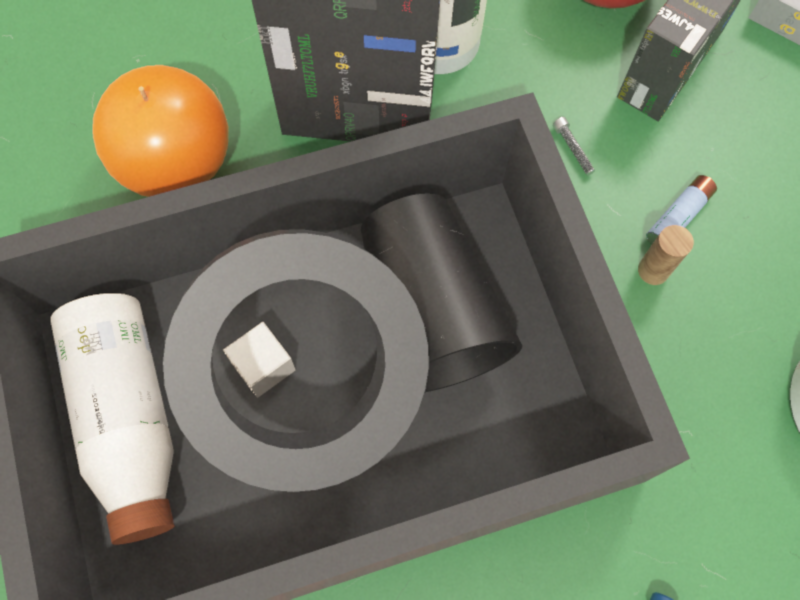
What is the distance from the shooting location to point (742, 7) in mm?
566

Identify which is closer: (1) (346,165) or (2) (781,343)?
(1) (346,165)

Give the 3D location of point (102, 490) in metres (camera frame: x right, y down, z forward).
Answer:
(-0.143, 0.091, 0.419)

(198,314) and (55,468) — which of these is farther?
(55,468)

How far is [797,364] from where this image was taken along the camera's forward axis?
0.480 metres

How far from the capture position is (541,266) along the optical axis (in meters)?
0.488

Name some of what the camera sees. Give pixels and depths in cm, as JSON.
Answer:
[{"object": "bottle", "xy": [116, 412], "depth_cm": 42.3}]

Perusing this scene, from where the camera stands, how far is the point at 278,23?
1.404 ft

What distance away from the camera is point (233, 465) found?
38.2 centimetres

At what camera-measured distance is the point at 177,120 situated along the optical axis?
0.460m

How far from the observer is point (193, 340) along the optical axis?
0.371m

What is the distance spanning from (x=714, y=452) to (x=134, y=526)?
300 millimetres

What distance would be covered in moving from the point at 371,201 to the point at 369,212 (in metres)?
0.013

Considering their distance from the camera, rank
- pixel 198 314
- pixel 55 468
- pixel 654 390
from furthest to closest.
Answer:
pixel 55 468 → pixel 654 390 → pixel 198 314

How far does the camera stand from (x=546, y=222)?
456 millimetres

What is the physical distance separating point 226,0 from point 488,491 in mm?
350

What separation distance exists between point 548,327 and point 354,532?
15.4cm

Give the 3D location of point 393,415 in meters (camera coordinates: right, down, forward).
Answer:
(-0.003, 0.052, 0.392)
